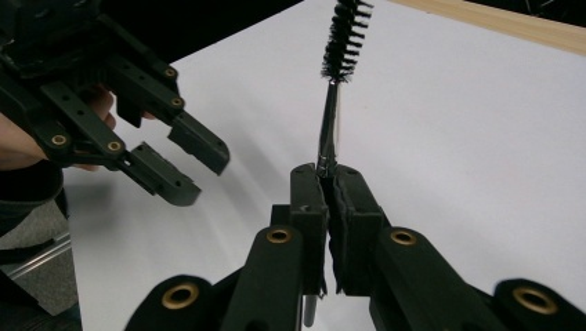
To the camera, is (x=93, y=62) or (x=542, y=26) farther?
(x=542, y=26)

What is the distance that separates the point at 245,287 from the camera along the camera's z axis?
54 mm

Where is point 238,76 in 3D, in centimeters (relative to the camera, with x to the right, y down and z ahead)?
(-7.2, -11.9, 40.1)

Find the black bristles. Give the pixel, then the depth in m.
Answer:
(344, 37), 0.092 m

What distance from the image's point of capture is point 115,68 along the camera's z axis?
17.5cm

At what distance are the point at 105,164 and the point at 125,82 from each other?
0.054 metres

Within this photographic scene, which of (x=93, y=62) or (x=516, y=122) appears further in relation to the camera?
(x=516, y=122)

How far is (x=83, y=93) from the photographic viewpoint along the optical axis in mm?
198

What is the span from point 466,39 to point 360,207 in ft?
1.214

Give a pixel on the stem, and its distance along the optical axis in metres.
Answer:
(328, 138), 0.104 metres

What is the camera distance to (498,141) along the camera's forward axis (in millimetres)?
249

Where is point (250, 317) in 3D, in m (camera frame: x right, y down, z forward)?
(-0.007, 0.024, 0.048)

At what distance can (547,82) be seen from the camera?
0.282 meters

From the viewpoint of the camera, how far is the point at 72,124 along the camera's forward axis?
15.2 cm

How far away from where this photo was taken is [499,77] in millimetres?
298

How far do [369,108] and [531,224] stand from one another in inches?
6.58

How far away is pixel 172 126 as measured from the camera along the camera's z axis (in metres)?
0.180

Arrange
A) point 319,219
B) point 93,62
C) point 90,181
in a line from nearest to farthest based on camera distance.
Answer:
point 319,219 < point 93,62 < point 90,181

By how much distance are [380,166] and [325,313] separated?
0.419 feet
